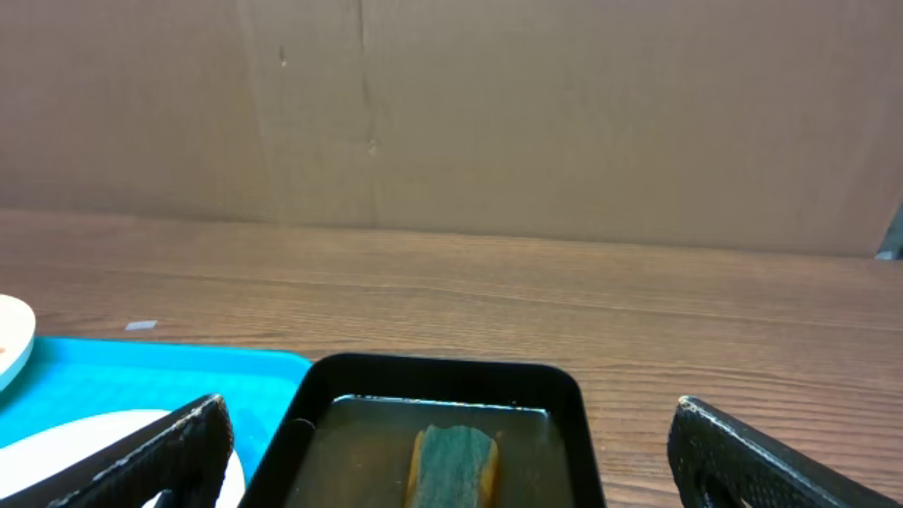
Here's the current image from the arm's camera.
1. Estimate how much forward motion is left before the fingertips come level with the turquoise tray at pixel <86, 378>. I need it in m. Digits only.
0.211
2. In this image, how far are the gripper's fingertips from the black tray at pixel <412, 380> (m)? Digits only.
0.246
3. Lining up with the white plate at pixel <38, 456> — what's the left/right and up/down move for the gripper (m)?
0.255 to the left, 0.162 down
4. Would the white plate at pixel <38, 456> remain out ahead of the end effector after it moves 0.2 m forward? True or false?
False
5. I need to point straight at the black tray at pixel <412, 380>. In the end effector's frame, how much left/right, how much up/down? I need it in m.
0.027 to the left, 0.152 down
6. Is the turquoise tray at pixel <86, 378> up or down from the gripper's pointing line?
down
